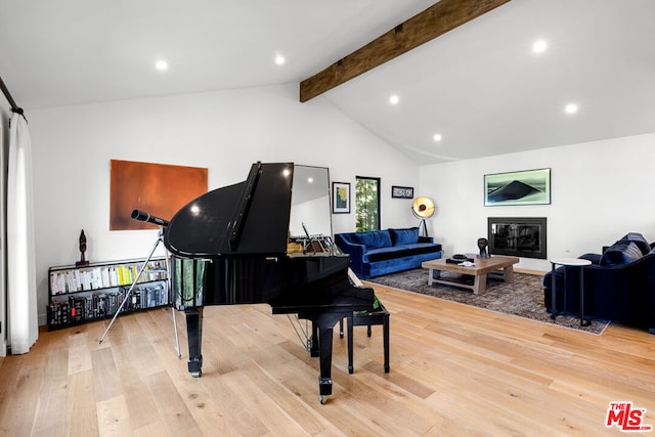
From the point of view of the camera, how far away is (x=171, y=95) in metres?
4.39

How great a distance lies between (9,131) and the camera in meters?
2.79

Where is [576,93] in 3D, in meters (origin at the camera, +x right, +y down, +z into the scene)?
(3.85, -1.93, 4.66)

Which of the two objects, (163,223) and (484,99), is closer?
(163,223)

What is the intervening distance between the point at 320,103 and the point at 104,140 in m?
3.91

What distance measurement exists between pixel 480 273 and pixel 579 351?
1.80 metres

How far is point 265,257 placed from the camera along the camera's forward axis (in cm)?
201

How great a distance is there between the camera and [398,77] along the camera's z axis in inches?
206

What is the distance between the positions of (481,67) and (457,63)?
0.35 metres

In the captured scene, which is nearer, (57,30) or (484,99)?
(57,30)

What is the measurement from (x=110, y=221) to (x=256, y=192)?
279 centimetres

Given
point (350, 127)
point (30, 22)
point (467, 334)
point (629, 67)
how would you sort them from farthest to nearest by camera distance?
1. point (350, 127)
2. point (629, 67)
3. point (467, 334)
4. point (30, 22)

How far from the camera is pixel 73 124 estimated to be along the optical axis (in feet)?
12.0

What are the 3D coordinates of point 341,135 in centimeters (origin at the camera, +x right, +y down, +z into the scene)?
(30, -182, 662)

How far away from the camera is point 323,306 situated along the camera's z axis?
6.58 feet

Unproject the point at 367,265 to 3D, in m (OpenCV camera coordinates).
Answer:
(0.76, 0.88, 5.65)

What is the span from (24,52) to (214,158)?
2611 mm

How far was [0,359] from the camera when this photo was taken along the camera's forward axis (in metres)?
2.59

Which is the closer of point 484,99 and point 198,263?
point 198,263

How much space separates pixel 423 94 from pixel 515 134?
211 cm

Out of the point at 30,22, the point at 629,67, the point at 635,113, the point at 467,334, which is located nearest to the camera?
the point at 30,22

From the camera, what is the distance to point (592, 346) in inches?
111

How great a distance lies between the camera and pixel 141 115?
4141 millimetres
